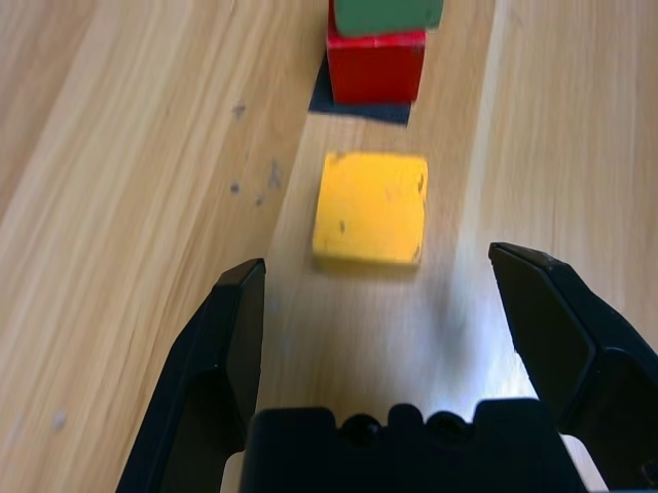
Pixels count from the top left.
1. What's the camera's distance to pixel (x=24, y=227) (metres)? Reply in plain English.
0.193 m from the camera.
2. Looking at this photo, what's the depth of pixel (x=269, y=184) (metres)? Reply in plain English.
Close to 0.189 m.
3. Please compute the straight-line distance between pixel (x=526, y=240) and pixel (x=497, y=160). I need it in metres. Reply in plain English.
Straight line: 0.038 m.
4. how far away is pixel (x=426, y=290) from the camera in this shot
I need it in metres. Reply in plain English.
Close to 0.169 m.
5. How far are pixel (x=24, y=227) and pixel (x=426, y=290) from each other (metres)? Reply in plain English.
I'd say 0.190 m.
